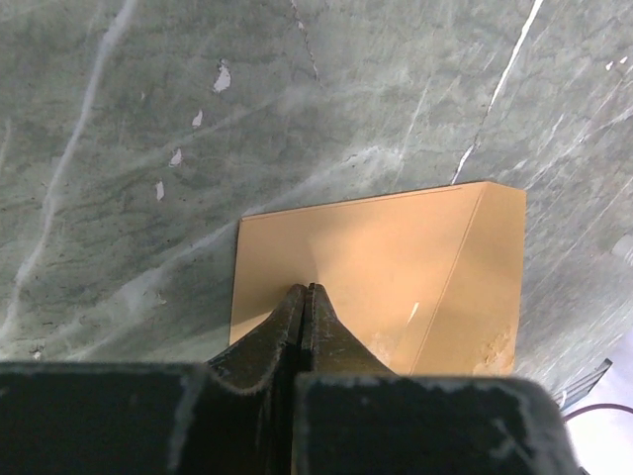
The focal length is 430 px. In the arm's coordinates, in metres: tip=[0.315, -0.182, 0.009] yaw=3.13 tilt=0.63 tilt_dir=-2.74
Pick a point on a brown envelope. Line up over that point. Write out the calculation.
Brown envelope: at (410, 254)
Where the gripper would land: (302, 284)
Error right in the image ≈ 0.050 m
Error up in the image ≈ -0.007 m, after correcting for the viewing angle (in raw pixels, the point is above the landing spot)
Image right, in the arm's axes = (cos(yaw), sin(yaw)) = (cos(3.13), sin(3.13)) = (-1.000, 0.012)
Image up, in the arm's axes = (-sin(yaw), cos(yaw)) = (-0.012, -1.000)
Move = error right * image right + error up * image up = 0.050 * (-1.000, 0.012) + (-0.007) * (-0.012, -1.000) = (-0.050, 0.008) m
New position = tip + move = (0.315, -0.182) + (-0.050, 0.008) = (0.265, -0.174) m
Distance to move = sqrt((-0.050)^2 + 0.008^2) = 0.051 m
Lined up before the move (within 0.02 m)? 0.051 >= 0.02, so no
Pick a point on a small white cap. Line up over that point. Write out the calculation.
Small white cap: at (632, 251)
Where the gripper would land: (302, 284)
Error right in the image ≈ 0.286 m
Error up in the image ≈ -0.101 m, after correcting for the viewing angle (in raw pixels, the point is above the landing spot)
Image right, in the arm's axes = (cos(yaw), sin(yaw)) = (cos(3.13), sin(3.13)) = (-1.000, 0.012)
Image up, in the arm's axes = (-sin(yaw), cos(yaw)) = (-0.012, -1.000)
Move = error right * image right + error up * image up = 0.286 * (-1.000, 0.012) + (-0.101) * (-0.012, -1.000) = (-0.285, 0.104) m
New position = tip + move = (0.315, -0.182) + (-0.285, 0.104) = (0.030, -0.078) m
Distance to move = sqrt((-0.285)^2 + 0.104^2) = 0.303 m
Lined up before the move (within 0.02 m)? 0.303 >= 0.02, so no
